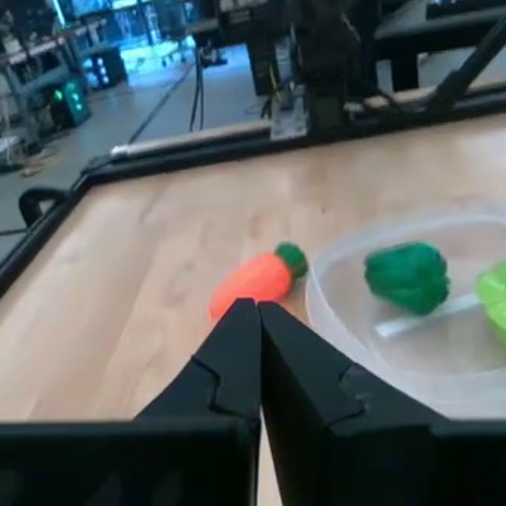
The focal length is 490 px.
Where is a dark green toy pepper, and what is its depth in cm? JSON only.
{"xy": [408, 279], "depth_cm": 31.9}
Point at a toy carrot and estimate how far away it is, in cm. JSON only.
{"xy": [264, 276], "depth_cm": 37.6}
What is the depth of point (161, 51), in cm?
455.1
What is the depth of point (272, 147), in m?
0.680
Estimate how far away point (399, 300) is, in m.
0.325
